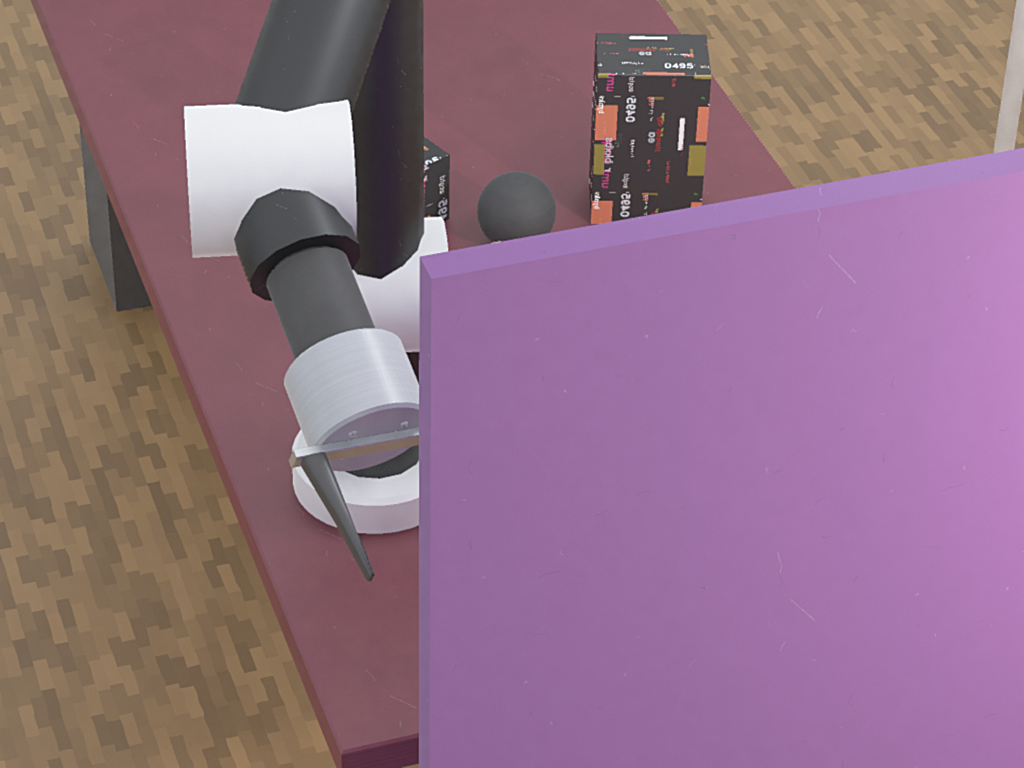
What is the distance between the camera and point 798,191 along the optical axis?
1458mm

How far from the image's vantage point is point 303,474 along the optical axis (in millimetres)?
2086

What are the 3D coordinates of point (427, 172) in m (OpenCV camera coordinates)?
(-0.071, -0.178, 2.358)

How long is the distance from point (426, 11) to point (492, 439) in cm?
127.2

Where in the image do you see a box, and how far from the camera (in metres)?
(648, 124), 2.343 metres

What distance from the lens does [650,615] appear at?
1588mm

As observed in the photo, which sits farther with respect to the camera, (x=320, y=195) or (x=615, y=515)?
(x=320, y=195)

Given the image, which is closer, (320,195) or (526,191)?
(320,195)

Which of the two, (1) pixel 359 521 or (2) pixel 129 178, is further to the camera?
(2) pixel 129 178

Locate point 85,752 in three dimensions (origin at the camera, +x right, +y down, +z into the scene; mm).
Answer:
(-462, 399, 3041)

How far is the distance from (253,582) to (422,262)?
1.899 m

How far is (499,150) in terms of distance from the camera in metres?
2.493

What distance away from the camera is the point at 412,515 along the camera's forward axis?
207.9cm

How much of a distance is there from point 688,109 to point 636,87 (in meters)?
0.049

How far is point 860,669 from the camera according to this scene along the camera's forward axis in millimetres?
1676

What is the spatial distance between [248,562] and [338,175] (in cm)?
159.6

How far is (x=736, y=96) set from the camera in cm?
410.8

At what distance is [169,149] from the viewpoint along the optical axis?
2.483m
